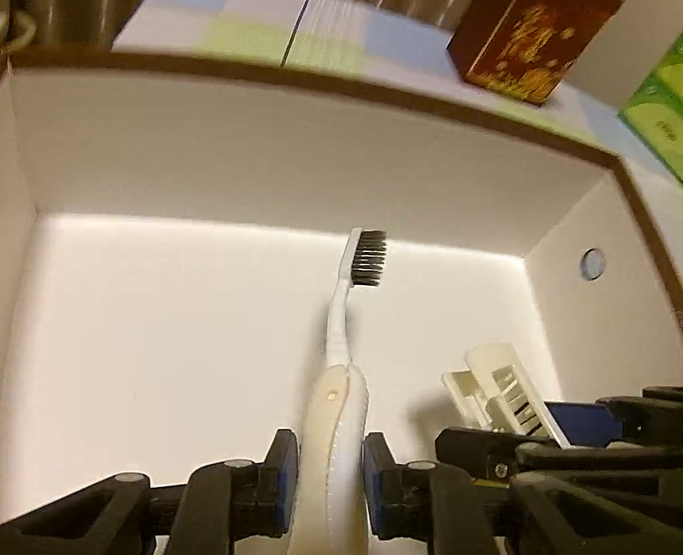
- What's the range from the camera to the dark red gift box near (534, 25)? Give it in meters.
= 0.402
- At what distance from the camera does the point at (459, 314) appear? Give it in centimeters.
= 30.1
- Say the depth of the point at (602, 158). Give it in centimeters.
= 26.5
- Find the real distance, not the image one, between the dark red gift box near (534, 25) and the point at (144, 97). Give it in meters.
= 0.369
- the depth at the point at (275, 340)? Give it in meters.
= 0.251
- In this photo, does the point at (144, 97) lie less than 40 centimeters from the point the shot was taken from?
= yes
